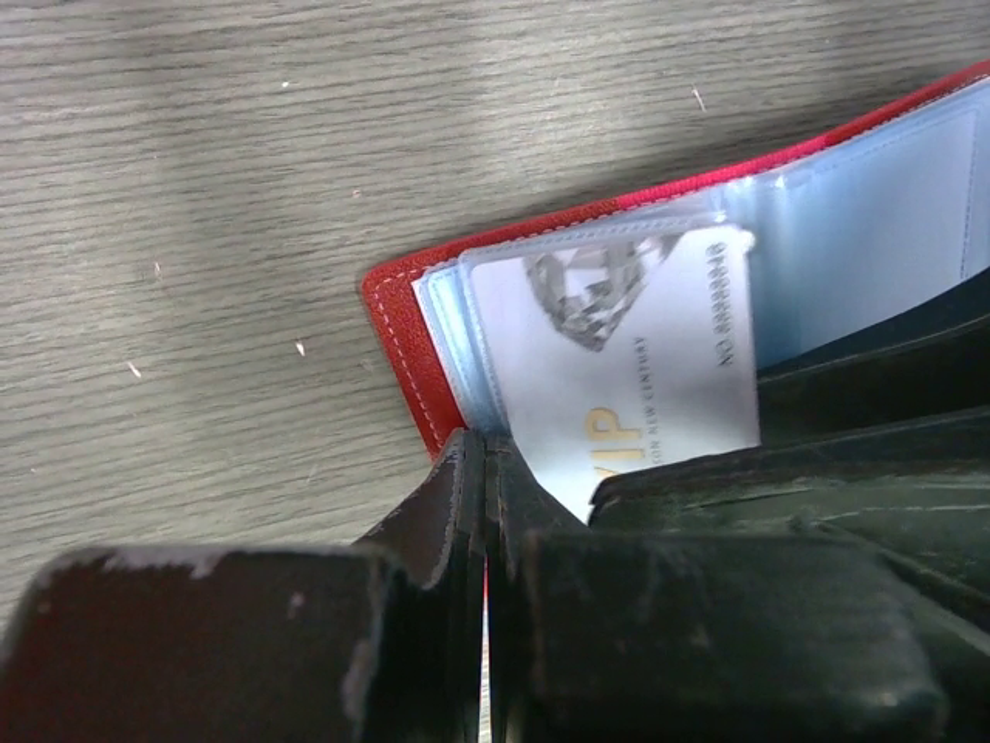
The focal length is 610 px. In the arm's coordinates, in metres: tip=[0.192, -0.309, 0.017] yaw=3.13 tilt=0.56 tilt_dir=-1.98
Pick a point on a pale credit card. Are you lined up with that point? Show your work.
Pale credit card: at (621, 336)
Going straight down, the gripper lands at: (477, 439)
Gap right in the picture ≈ 0.027 m
Gap up in the picture ≈ 0.032 m
Picture right, in the arm's axes = (cos(yaw), sin(yaw)) = (cos(3.13), sin(3.13)) = (-1.000, 0.012)
Picture up, in the arm's axes = (-sin(yaw), cos(yaw)) = (-0.012, -1.000)
Move = gap right × picture right + gap up × picture up = 0.027 × (-1.000, 0.012) + 0.032 × (-0.012, -1.000) = (-0.027, -0.032) m
New position = tip + move = (0.192, -0.309) + (-0.027, -0.032) = (0.165, -0.341) m
Length of the move = √((-0.027)² + (-0.032)²) = 0.042 m
Lined up (within 0.02 m)? 0.042 ≥ 0.02, so no
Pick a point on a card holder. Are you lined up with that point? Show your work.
Card holder: at (868, 212)
Going straight down, the gripper lands at: (477, 439)
Gap right in the picture ≈ 0.095 m
Gap up in the picture ≈ 0.055 m
Picture right, in the arm's axes = (cos(yaw), sin(yaw)) = (cos(3.13), sin(3.13)) = (-1.000, 0.012)
Picture up, in the arm's axes = (-sin(yaw), cos(yaw)) = (-0.012, -1.000)
Move = gap right × picture right + gap up × picture up = 0.095 × (-1.000, 0.012) + 0.055 × (-0.012, -1.000) = (-0.096, -0.054) m
New position = tip + move = (0.192, -0.309) + (-0.096, -0.054) = (0.096, -0.363) m
Length of the move = √((-0.096)² + (-0.054)²) = 0.110 m
Lined up (within 0.02 m)? 0.110 ≥ 0.02, so no
